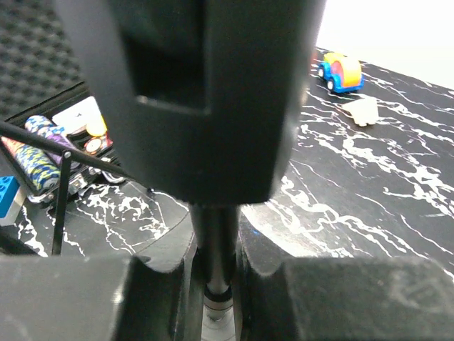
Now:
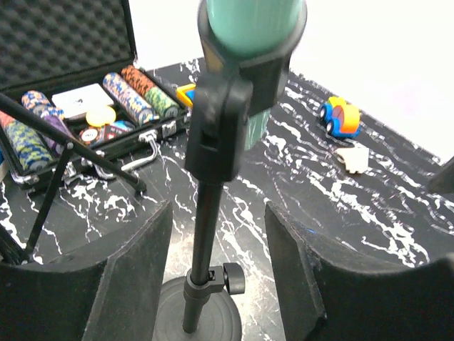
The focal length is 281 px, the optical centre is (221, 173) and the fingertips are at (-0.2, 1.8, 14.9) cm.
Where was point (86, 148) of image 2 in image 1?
[92, 157]
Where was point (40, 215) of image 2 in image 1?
[56, 227]
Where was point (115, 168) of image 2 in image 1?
[122, 171]
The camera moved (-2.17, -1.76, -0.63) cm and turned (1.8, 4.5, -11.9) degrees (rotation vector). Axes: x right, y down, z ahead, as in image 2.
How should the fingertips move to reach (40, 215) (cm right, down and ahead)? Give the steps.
In image 1: (56, 227)
Lens distortion: small
Without the rotation = (56, 227) rotated by (-1.8, -4.5, 11.9) degrees = (15, 200)
Disparity in x = 15 - 40 = -25 px
Pixels from centre = 15 - 221 = -206 px
Depth = (focal length * move right - pixels from centre * move ahead) / disparity = (281 * (-2.17) - (-206) * (-0.63)) / (-25) = (-609.77 - 129.78) / (-25) = -739.55 / (-25) = 29.6 cm
Right of the camera ~ -19.4 cm
Down from the camera ~ 4.4 cm
Offset = (right, down, depth) - fingertips = (-19.4, 4.4, 29.6) - (-0.2, 1.8, 14.9) = (-19.2, 2.6, 14.7) cm
Between the fingers? no
